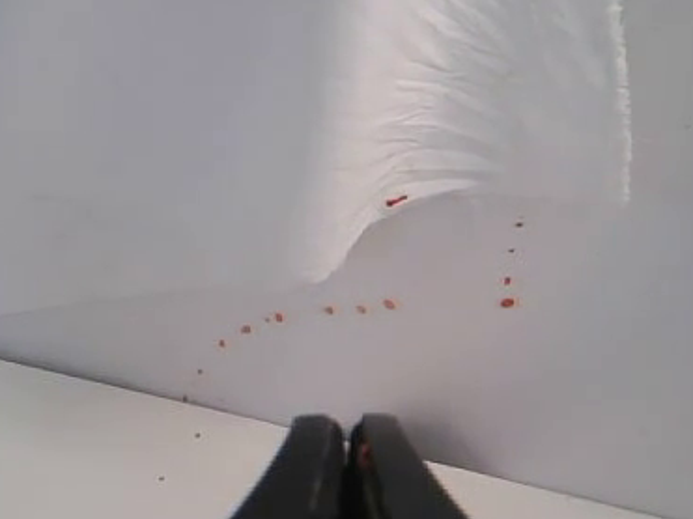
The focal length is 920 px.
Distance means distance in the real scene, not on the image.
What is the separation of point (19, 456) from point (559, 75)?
0.45m

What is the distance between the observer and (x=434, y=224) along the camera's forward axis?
613mm

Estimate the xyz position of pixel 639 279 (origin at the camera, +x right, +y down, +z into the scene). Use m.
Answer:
(0.189, 0.013, 0.598)

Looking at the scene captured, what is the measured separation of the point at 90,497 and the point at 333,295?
0.712 ft

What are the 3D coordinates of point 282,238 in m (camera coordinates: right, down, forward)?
(-0.040, -0.013, 0.571)

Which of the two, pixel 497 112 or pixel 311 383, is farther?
pixel 311 383

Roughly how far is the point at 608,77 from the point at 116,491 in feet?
1.37

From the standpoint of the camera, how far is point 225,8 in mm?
556

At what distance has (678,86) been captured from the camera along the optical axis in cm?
53.3

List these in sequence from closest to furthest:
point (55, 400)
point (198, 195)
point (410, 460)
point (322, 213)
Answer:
1. point (410, 460)
2. point (322, 213)
3. point (198, 195)
4. point (55, 400)

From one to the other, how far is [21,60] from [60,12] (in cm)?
5.0

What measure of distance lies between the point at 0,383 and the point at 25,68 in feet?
0.85

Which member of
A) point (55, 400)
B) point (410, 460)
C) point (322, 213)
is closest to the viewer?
point (410, 460)

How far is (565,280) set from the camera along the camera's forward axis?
613 millimetres

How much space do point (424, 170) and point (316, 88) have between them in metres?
0.09

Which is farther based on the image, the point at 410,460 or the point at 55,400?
the point at 55,400

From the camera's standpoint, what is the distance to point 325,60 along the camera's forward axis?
53.0cm

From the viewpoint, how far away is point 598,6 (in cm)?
51.6

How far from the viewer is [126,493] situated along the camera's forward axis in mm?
632

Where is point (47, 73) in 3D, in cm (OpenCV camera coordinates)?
(-20.0, -12.5, 61.9)

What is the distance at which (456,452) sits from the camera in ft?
2.29

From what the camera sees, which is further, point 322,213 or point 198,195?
point 198,195

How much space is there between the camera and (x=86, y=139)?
63.6 centimetres
